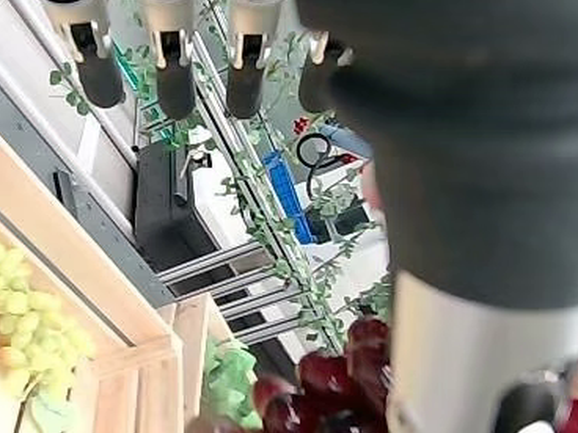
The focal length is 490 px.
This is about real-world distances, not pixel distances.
Determine the distance from the spot at (x=569, y=366) to the spot at (x=93, y=413).
Answer: 56.5 cm
does the camera sit more than 7 cm from the spot at (x=368, y=405)
Answer: yes
how far away is the spot at (x=569, y=366) from the camera in this shot
Answer: 7.2 cm
Please report the distance between the lens and the spot at (x=490, y=378).
Answer: 7.1 cm
From the camera's point of view, is the spot at (x=93, y=413) more than 26 cm away?
Answer: yes
how far is the spot at (x=490, y=378) from the spot at (x=533, y=374) in real life
Answer: 0.5 cm
